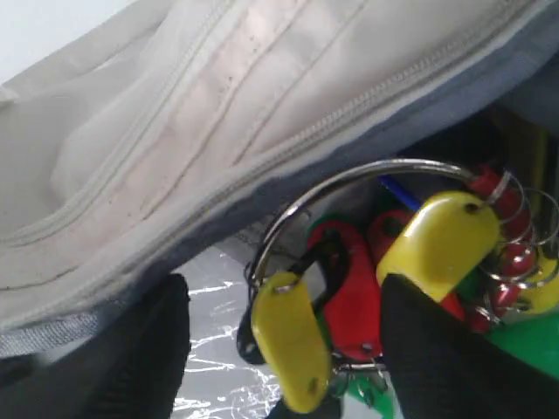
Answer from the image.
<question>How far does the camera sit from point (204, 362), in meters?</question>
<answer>~0.171 m</answer>
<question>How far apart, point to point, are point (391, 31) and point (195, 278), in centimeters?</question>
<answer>~11.3 cm</answer>
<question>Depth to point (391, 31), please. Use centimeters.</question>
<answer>~10.9 cm</answer>
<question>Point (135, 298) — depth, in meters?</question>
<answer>~0.101 m</answer>
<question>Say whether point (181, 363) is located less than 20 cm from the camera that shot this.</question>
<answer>Yes</answer>
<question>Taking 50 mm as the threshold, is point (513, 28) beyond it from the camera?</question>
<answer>Yes</answer>
